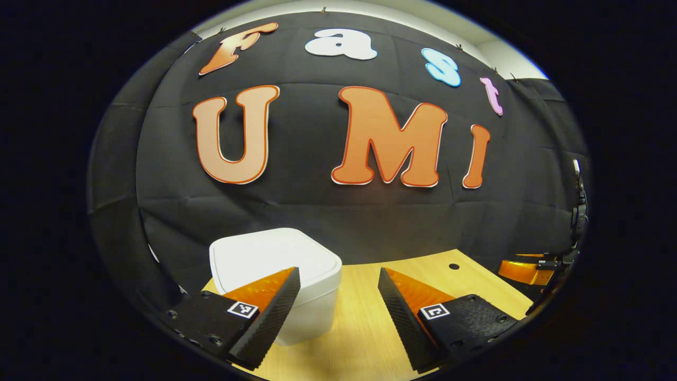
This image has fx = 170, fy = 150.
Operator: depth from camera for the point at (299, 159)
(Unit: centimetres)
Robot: 44 centimetres.
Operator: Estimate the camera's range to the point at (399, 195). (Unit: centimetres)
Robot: 52 centimetres.
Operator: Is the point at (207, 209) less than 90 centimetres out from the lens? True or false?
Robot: True.
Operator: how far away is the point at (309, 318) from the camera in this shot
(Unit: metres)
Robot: 0.24 metres.
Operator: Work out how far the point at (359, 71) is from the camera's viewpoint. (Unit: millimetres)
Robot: 385 millimetres.
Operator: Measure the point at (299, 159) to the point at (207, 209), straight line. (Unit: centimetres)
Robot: 38 centimetres.
